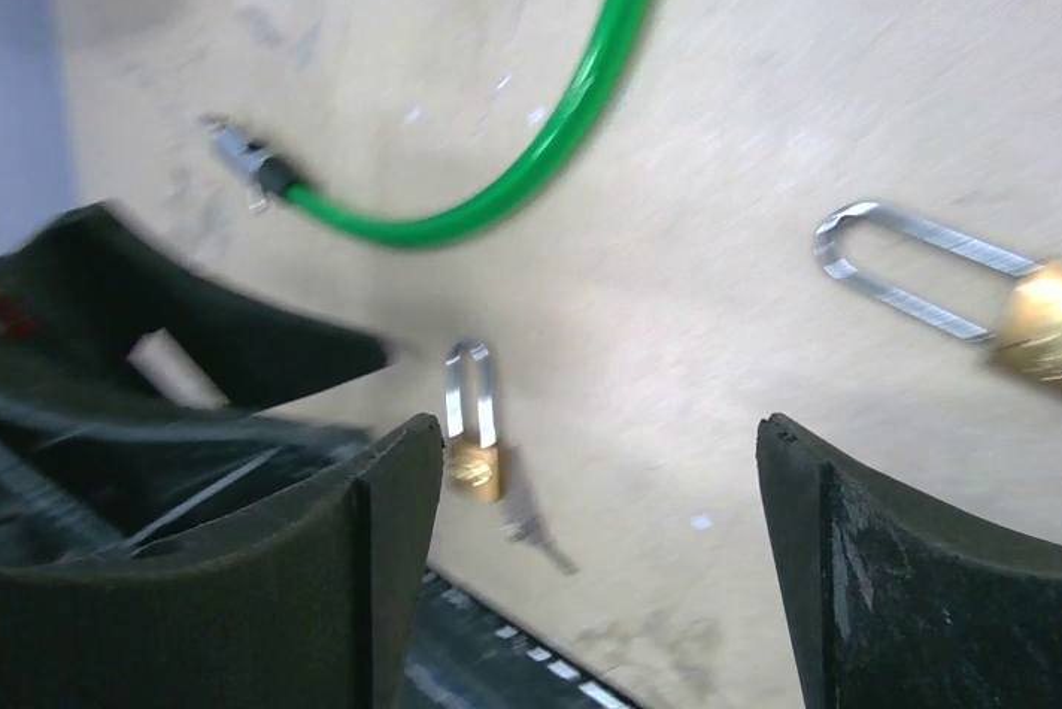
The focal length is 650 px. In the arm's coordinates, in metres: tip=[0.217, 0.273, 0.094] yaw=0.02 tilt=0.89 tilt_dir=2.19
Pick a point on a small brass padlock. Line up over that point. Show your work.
Small brass padlock: pixel (478, 478)
Where the gripper would land: (746, 364)
Error right in the picture ~ -0.121 m
Error up in the picture ~ -0.065 m
Picture right, in the arm's axes = (cos(yaw), sin(yaw)) = (cos(0.02), sin(0.02)) = (1.000, 0.020)
Picture up, in the arm's axes = (-sin(yaw), cos(yaw)) = (-0.020, 1.000)
Move = error right * picture right + error up * picture up = -0.121 * (1.000, 0.020) + (-0.065) * (-0.020, 1.000) = (-0.120, -0.067) m
New position = tip + move = (0.217, 0.273) + (-0.120, -0.067) = (0.097, 0.206) m
Length of the move = sqrt((-0.120)**2 + (-0.067)**2) = 0.137 m
Lined up already (within 0.02 m)? 0.137 >= 0.02, so no
